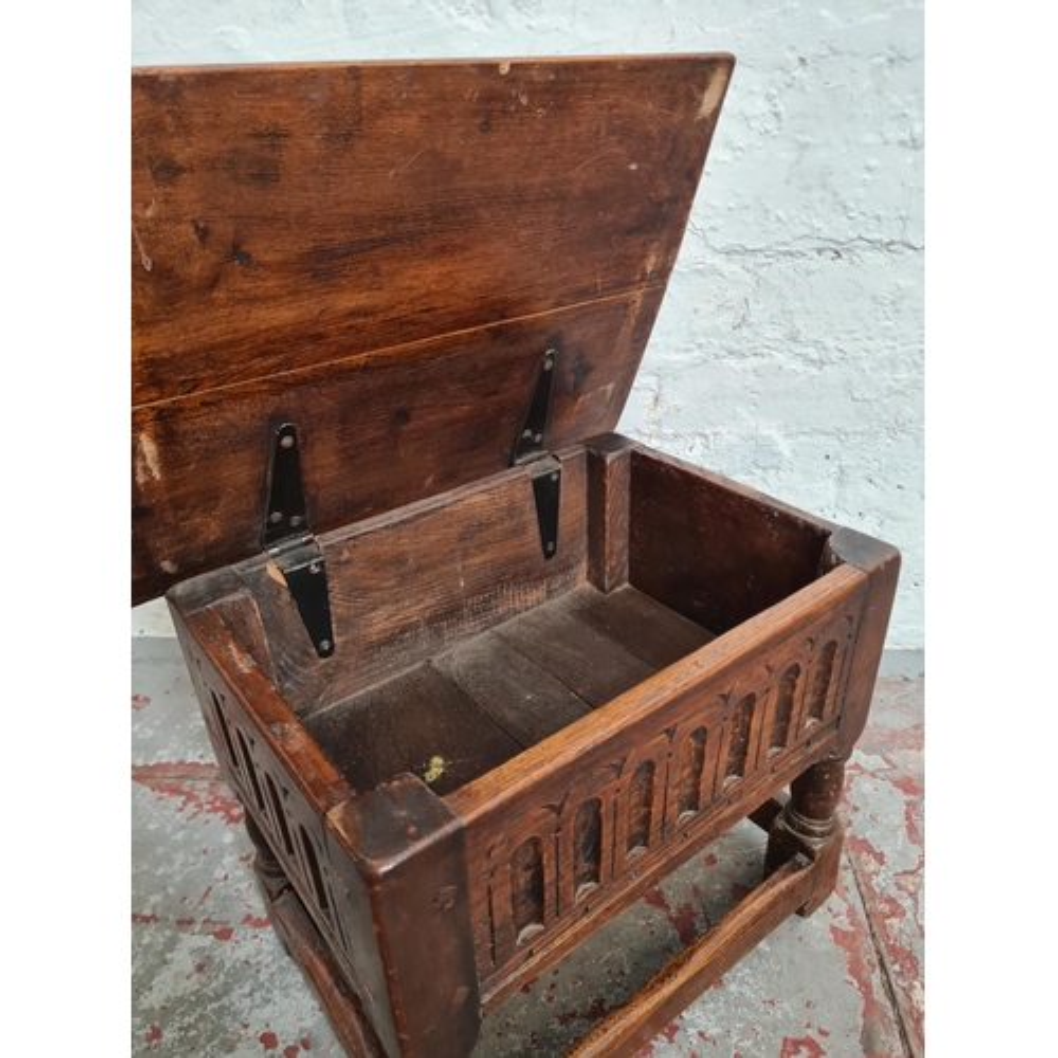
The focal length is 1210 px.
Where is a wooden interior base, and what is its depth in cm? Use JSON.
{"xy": [504, 690], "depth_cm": 110.8}
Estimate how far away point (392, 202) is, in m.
0.855
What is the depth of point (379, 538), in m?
1.075
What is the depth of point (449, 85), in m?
0.825
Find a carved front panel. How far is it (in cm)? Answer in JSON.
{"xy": [650, 794], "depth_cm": 89.3}
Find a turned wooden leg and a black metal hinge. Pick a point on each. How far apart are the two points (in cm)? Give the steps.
Turned wooden leg: pixel (811, 828), depth ≈ 111.7 cm
Black metal hinge: pixel (297, 540), depth ≈ 100.9 cm
Difference across the image ≈ 52.9 cm
Depth difference = 111.7 - 100.9 = 10.8 cm
Distance = √(difference across the image² + depth difference²) = √(52.9² + 10.8²) = 54.0 cm
